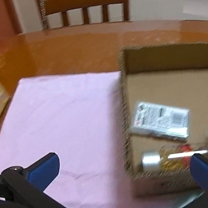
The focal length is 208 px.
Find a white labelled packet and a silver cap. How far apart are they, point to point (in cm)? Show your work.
White labelled packet: at (160, 119), depth ≈ 30.8 cm
Silver cap: at (151, 160), depth ≈ 23.9 cm
Difference in the image plane ≈ 5.0 cm
Depth difference = 30.8 - 23.9 = 6.9 cm
Distance = sqrt(difference in the image plane^2 + depth difference^2) = sqrt(5.0^2 + 6.9^2) = 8.5 cm
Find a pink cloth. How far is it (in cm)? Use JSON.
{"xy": [71, 114], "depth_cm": 36.3}
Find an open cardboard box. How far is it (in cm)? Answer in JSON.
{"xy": [183, 50], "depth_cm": 38.2}
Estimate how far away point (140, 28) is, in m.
0.567
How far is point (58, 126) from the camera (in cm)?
34.7
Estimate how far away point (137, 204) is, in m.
0.254
